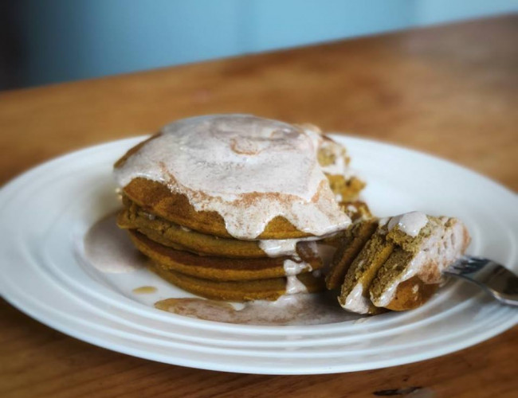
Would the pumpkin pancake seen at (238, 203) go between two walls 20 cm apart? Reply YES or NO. YES.
